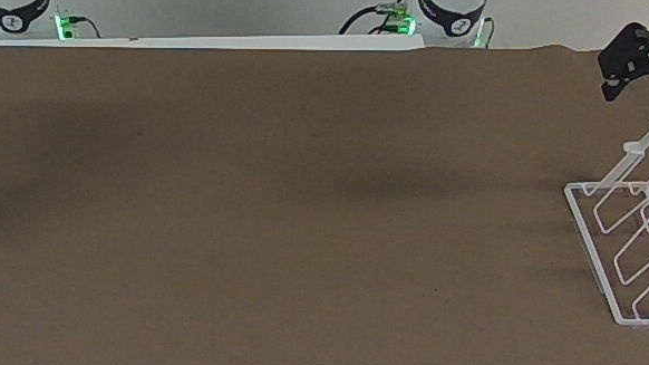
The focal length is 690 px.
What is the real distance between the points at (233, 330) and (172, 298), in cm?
9.7
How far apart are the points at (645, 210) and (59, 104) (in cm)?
93.7
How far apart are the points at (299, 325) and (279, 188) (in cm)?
22.8
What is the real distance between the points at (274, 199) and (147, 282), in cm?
23.4
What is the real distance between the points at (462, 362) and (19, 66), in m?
0.861
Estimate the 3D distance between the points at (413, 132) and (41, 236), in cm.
61.6
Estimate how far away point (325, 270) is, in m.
0.985
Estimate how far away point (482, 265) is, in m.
0.989
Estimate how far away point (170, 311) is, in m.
0.942
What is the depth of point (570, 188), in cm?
106.4
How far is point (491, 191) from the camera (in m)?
1.064
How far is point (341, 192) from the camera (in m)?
1.063
